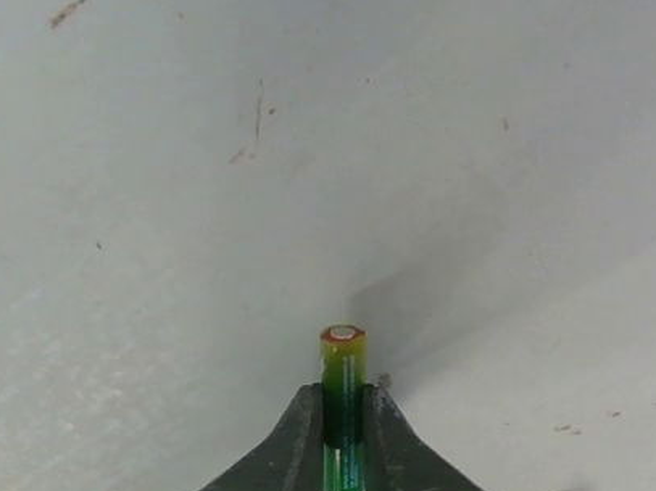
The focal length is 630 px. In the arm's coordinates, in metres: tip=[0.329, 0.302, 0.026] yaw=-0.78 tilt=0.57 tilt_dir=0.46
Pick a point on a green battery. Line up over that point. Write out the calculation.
Green battery: at (344, 343)
Spot straight below the gripper: (343, 395)
Gap right in the picture ≈ -0.001 m
Gap up in the picture ≈ 0.015 m
Picture right, in the arm's axes = (cos(yaw), sin(yaw)) = (cos(-0.78), sin(-0.78)) = (0.711, -0.703)
Picture up, in the arm's axes = (-sin(yaw), cos(yaw)) = (0.703, 0.711)
Move = gap right × picture right + gap up × picture up = -0.001 × (0.711, -0.703) + 0.015 × (0.703, 0.711) = (0.010, 0.011) m
Goal = tip + move = (0.329, 0.302) + (0.010, 0.011) = (0.339, 0.313) m
Length of the move = √(0.010² + 0.011²) = 0.015 m
Lined up before the move (within 0.02 m)? 0.015 < 0.02, so yes
